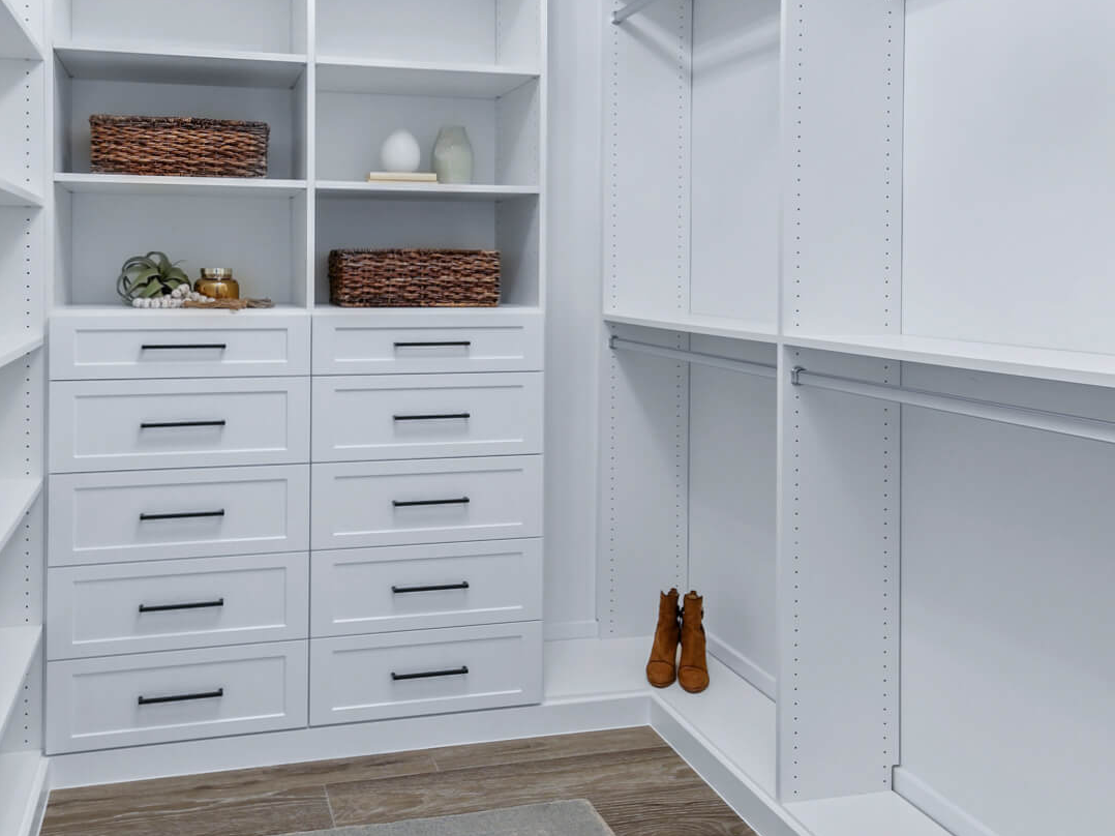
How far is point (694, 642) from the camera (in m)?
3.02
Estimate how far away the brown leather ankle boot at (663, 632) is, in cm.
305.7
